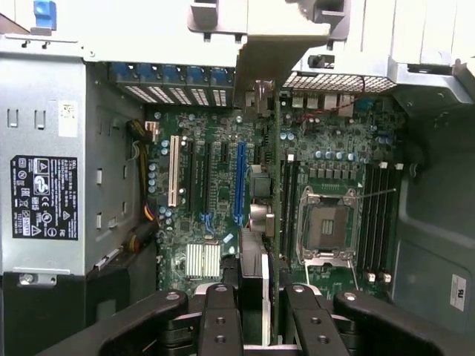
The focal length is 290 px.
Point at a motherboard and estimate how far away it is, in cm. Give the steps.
Location: (217, 159)
Edge pixels: (148, 198), (396, 198)
Size in the image = 396 - 148 = 248 px
Physical size ≈ 31.8 cm
Distance = focal length · physical size / size in the image = 290 · 31.8 / 248 = 37.2 cm
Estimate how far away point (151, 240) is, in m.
0.336
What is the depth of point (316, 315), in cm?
8.8
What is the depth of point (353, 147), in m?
0.370
